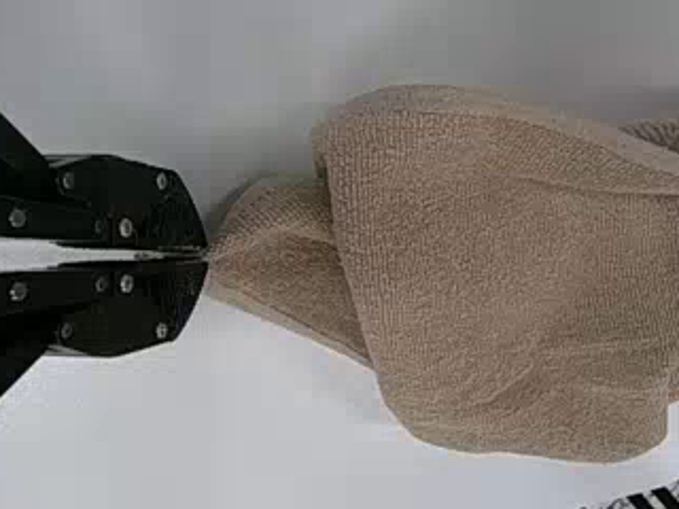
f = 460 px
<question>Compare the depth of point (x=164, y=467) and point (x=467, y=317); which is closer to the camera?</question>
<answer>point (x=467, y=317)</answer>
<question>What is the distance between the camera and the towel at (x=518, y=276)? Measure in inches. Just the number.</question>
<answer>8.9</answer>
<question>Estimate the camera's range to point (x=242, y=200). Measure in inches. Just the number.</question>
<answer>7.6</answer>
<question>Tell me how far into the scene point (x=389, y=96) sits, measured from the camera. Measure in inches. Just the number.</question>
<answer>6.6</answer>
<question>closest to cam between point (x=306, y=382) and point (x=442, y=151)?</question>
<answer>point (x=442, y=151)</answer>
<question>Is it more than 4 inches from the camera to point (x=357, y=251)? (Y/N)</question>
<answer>Y.</answer>
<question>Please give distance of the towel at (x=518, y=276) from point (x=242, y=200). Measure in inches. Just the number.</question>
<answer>5.4</answer>
